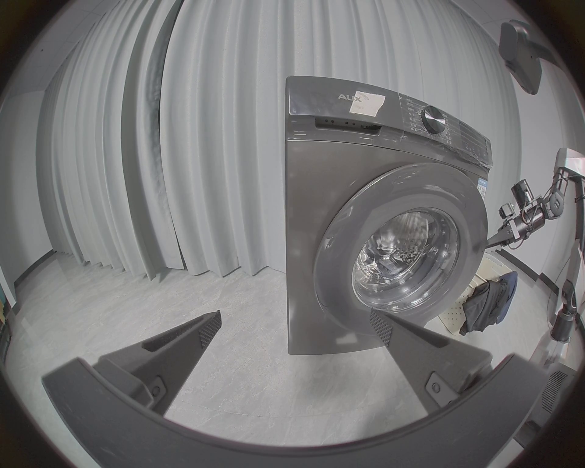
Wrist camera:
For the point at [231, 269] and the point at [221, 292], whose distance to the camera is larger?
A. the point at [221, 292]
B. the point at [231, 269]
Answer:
B
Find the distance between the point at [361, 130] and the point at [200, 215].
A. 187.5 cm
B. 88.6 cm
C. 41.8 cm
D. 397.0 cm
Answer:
B
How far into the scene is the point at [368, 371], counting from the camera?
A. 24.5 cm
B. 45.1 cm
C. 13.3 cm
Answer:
B
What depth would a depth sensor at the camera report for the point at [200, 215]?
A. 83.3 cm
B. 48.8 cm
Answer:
A
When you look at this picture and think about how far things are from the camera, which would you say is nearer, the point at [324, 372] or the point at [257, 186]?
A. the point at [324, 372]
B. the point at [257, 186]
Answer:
A
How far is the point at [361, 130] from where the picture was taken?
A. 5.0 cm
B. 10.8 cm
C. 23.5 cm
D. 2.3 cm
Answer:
C
